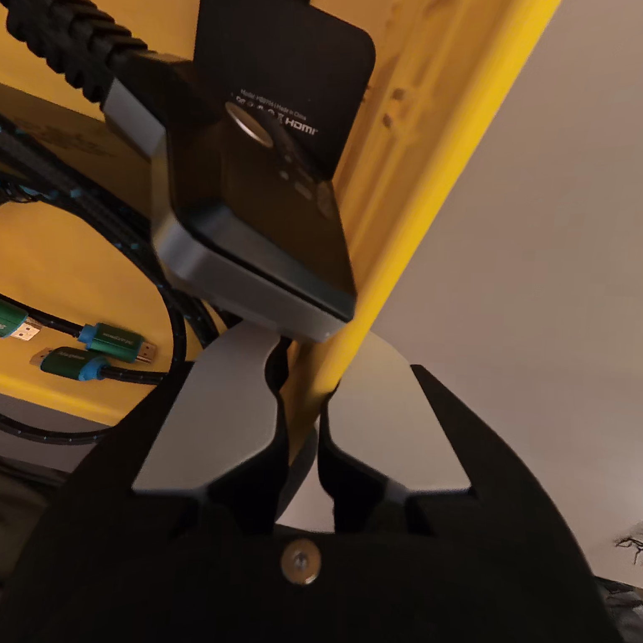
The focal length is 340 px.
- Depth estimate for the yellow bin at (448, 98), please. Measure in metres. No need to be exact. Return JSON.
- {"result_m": 0.06}
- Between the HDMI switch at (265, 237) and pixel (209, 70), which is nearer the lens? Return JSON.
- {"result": "HDMI switch at (265, 237)"}
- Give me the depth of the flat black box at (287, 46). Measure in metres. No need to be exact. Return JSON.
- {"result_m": 0.11}
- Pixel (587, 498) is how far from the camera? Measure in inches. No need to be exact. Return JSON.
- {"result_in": 11}
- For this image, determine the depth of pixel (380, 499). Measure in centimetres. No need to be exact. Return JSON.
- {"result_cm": 7}
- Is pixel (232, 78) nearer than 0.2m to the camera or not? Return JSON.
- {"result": true}
